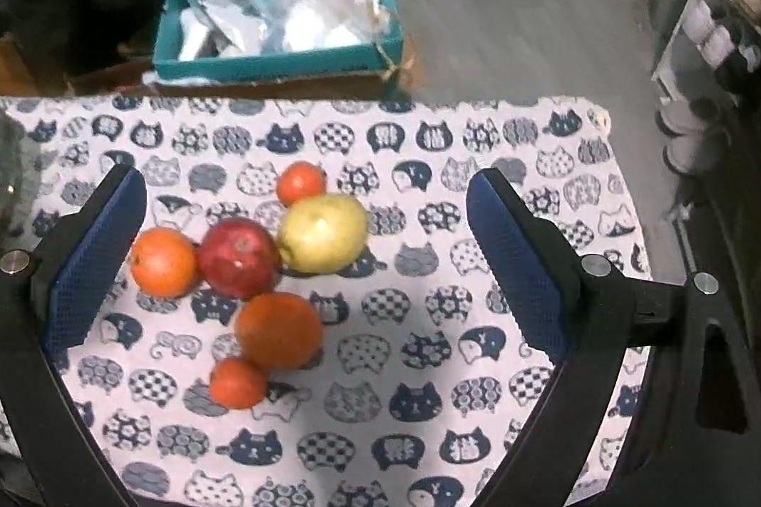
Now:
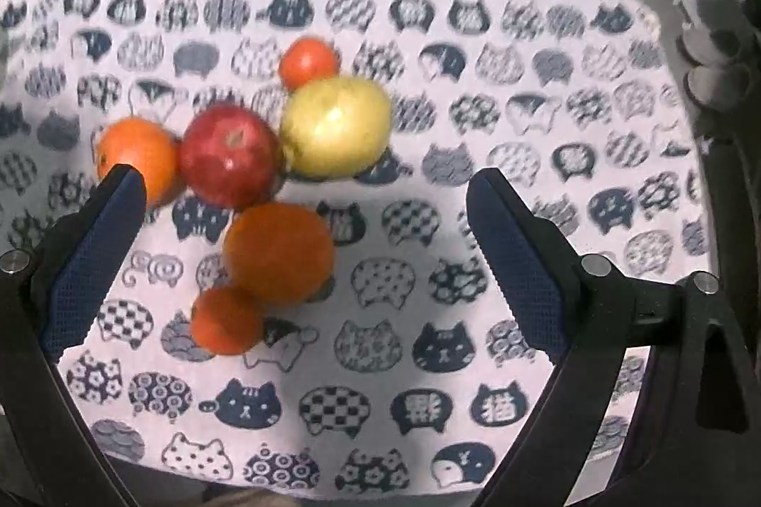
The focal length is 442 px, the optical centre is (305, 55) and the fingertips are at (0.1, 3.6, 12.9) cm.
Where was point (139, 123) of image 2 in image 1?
[163, 232]
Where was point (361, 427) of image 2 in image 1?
[348, 464]
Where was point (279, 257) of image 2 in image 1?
[279, 333]
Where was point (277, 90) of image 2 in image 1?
[275, 205]
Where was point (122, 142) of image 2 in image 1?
[151, 246]
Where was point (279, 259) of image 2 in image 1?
[279, 334]
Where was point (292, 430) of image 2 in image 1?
[291, 466]
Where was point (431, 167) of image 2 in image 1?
[402, 262]
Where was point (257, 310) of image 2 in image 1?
[262, 375]
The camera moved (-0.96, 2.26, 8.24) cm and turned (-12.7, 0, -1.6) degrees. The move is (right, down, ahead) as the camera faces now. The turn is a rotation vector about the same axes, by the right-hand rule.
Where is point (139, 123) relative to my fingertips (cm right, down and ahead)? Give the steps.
In image 1: (163, 232)
Lens distortion: too large to triangulate
Estimated depth: about 27.6 cm
Right of the camera: about -11.1 cm
Down from the camera: about 4.6 cm
Offset = (right, down, depth) - fingertips = (-11.1, 4.6, 27.6) - (0.1, 3.6, 12.9) = (-11.2, 1.0, 14.7) cm
Would closing now pinch that exact spot? no
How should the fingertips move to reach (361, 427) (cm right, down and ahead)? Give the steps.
In image 1: (348, 464)
Lens distortion: too large to triangulate
Estimated depth: about 18.6 cm
Right of the camera: about 3.3 cm
Down from the camera: about 21.6 cm
Offset = (right, down, depth) - fingertips = (3.3, 21.6, 18.6) - (0.1, 3.6, 12.9) = (3.2, 18.0, 5.7) cm
Would closing now pinch that exact spot? no
